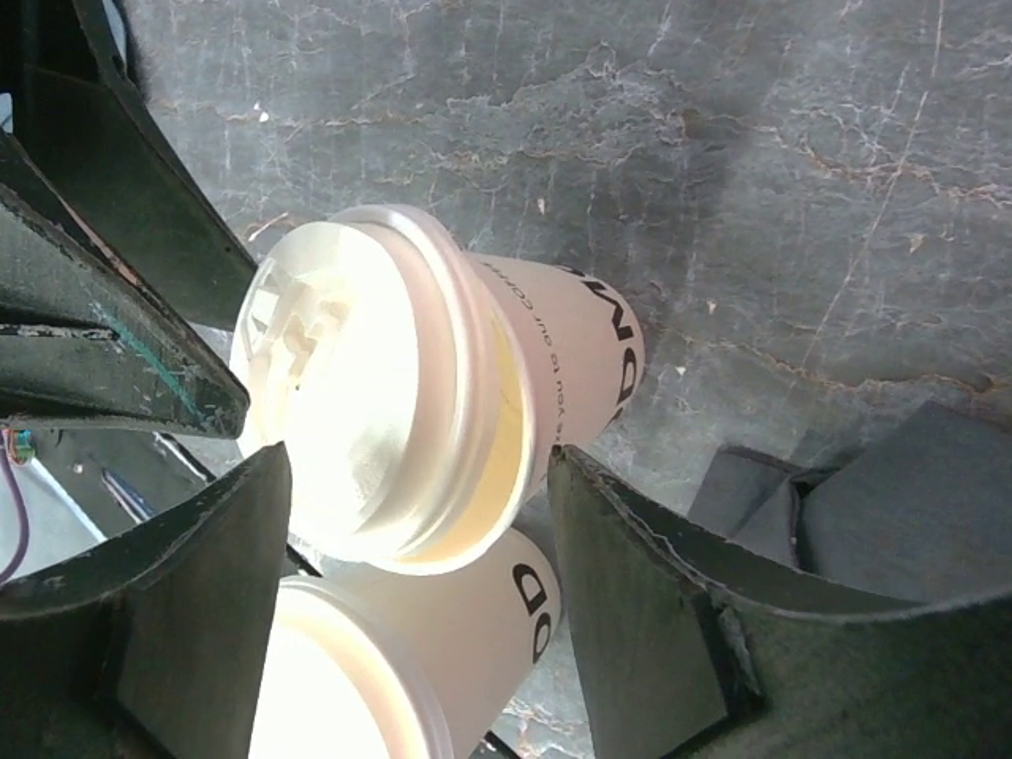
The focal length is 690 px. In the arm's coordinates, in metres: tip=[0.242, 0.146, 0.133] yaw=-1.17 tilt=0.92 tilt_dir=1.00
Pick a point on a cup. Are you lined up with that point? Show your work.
Cup: pixel (402, 655)
Spot straight below the gripper: (417, 458)
Gap right in the picture ~ -0.024 m
Gap up in the picture ~ -0.068 m
Picture right, in the arm's axes = (cos(yaw), sin(yaw)) = (cos(-1.17), sin(-1.17)) = (0.390, -0.921)
Picture up, in the arm's axes = (-sin(yaw), cos(yaw)) = (0.921, 0.390)
Move = gap right * picture right + gap up * picture up = -0.024 * (0.390, -0.921) + (-0.068) * (0.921, 0.390) = (-0.072, -0.004) m
Target = tip + move = (0.242, 0.146) + (-0.072, -0.004) = (0.170, 0.142) m
Length of the move = sqrt((-0.072)**2 + (-0.004)**2) = 0.072 m
Lined up (within 0.02 m)? 0.072 >= 0.02, so no
